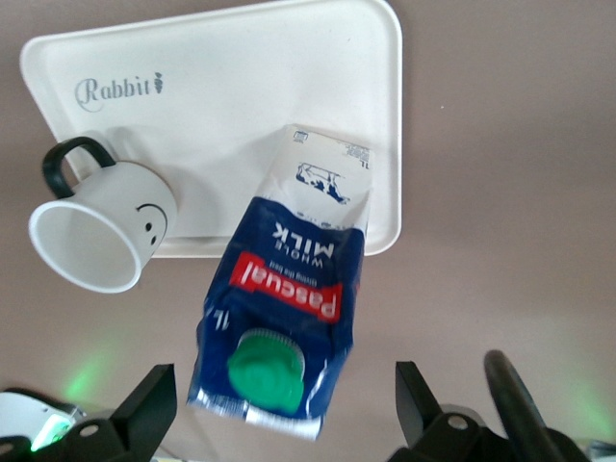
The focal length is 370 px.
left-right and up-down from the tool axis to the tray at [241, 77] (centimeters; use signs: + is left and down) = +4.2, -16.6
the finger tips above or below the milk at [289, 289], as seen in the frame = below
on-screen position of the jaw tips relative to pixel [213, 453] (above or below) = above
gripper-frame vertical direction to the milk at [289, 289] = up
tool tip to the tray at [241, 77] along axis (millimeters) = 149
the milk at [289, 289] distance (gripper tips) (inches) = 1.5
